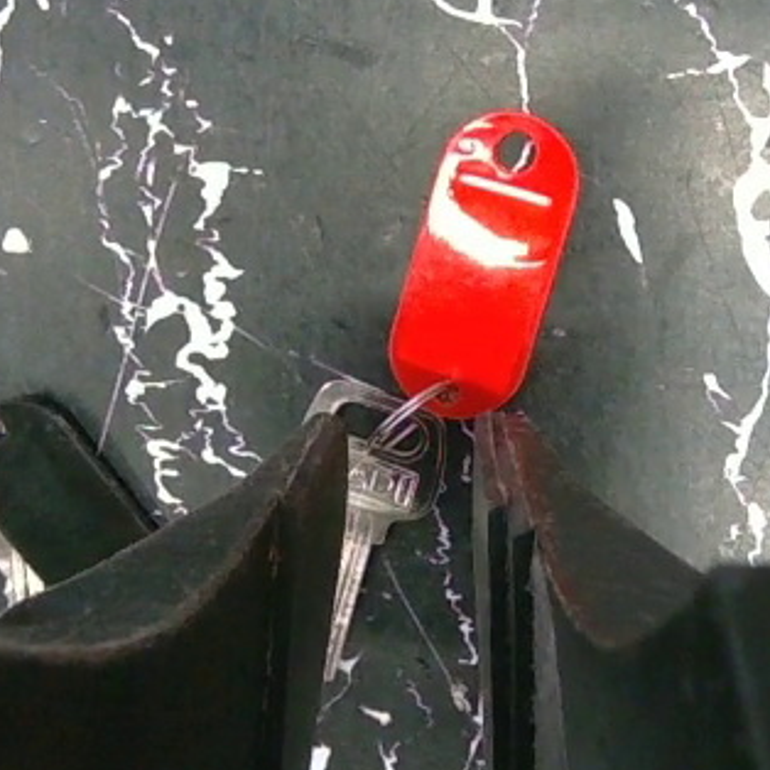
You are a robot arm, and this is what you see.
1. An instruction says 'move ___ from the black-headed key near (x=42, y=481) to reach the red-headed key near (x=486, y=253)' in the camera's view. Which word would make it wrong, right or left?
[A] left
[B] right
A
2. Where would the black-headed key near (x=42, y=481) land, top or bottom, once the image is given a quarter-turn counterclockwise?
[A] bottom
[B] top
A
